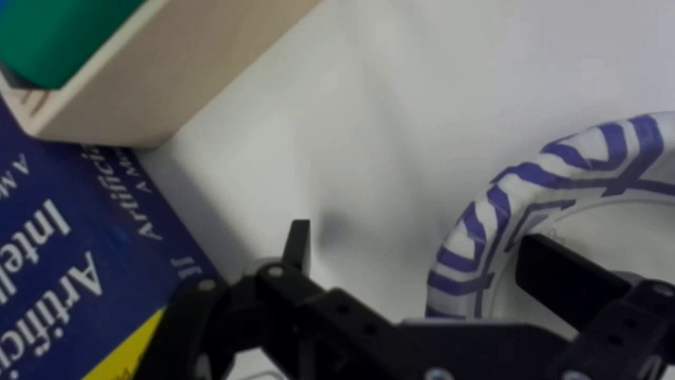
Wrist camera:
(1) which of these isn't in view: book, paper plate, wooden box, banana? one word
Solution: Banana
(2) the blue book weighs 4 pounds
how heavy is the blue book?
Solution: 4 pounds
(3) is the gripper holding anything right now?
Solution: No, its jaws are open with nothing between them.
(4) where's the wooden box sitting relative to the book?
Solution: The wooden box is at the top left, resting on or against the edge of the blue book.
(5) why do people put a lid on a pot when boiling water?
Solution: It traps heat so the water boils faster.
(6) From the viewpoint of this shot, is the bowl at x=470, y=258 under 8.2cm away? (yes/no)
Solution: no
